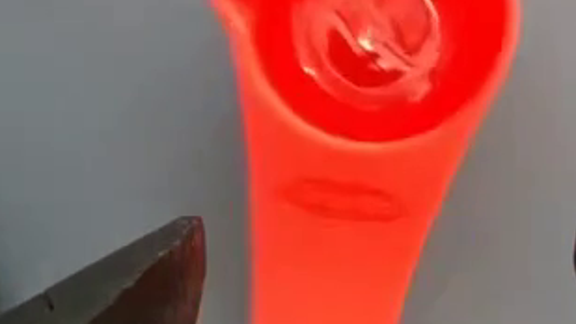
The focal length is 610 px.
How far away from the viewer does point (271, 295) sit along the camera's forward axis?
137mm

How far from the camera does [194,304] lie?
10.2 cm

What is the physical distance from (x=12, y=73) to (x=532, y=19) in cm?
14.4

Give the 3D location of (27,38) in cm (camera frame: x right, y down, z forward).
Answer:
(-7.3, -3.5, 18.0)

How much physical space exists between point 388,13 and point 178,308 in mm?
75

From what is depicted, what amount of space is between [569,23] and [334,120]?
7.1 centimetres

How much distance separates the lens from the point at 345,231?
0.13 m

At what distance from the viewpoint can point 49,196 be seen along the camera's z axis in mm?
176

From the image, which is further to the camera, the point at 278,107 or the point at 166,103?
the point at 166,103

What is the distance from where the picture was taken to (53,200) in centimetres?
17.5

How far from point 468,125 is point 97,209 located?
105 mm

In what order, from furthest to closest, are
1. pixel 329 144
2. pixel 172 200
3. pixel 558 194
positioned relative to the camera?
pixel 172 200 → pixel 558 194 → pixel 329 144

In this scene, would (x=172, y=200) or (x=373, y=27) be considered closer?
(x=373, y=27)

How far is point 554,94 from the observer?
0.15m

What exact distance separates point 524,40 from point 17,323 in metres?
0.13

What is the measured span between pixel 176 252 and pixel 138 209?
0.267ft

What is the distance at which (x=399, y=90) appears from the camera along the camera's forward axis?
12.8cm

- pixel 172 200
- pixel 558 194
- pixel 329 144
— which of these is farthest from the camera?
pixel 172 200

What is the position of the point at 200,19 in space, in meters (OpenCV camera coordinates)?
(-0.023, -0.039, 0.169)

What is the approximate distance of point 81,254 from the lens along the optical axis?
0.567ft

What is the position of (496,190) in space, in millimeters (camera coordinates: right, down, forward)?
(53, 7, 150)

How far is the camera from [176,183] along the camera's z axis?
16.8cm

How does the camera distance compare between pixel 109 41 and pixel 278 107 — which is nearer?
pixel 278 107
